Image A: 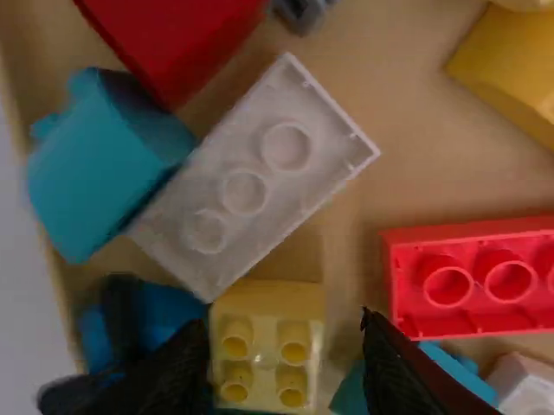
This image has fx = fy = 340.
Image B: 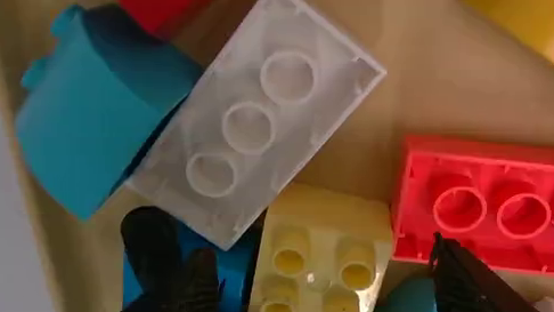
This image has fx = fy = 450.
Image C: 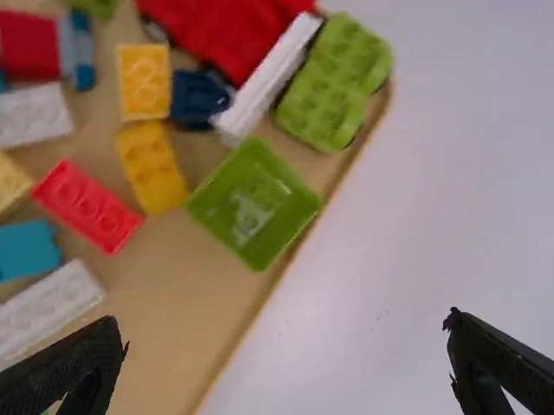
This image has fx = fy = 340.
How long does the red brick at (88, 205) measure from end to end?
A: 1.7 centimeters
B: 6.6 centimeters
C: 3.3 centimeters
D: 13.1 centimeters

B

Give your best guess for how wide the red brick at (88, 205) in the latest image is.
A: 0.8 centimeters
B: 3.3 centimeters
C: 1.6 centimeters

B

